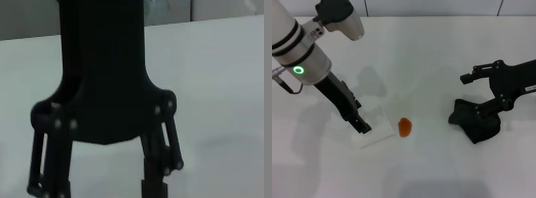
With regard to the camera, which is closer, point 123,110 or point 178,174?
point 123,110

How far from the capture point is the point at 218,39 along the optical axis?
0.76 meters

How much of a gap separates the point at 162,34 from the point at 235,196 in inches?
12.11

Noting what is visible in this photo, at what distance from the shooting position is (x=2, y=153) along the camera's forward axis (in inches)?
21.58

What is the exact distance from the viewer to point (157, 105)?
1.129 feet

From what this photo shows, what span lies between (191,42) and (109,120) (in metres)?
0.44

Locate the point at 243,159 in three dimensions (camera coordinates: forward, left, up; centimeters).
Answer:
(54.8, -9.4, -5.2)

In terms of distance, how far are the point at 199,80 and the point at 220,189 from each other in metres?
0.18

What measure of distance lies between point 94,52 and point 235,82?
14.79 inches

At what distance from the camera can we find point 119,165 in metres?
0.54

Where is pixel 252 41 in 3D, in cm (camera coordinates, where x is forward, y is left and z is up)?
(75.1, -14.0, 6.8)

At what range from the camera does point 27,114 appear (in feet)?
1.98

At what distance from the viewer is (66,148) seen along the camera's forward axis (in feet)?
1.06

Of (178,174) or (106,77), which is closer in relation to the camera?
(106,77)

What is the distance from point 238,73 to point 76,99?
1.293 feet

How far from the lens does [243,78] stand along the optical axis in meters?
0.67

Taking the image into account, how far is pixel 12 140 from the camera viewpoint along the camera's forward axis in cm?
56.8

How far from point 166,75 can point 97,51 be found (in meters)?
0.37

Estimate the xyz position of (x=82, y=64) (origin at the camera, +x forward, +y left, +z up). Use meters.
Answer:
(0.312, 0.025, 0.018)

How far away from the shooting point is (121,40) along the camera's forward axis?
315 mm

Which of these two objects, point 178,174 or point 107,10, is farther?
point 178,174
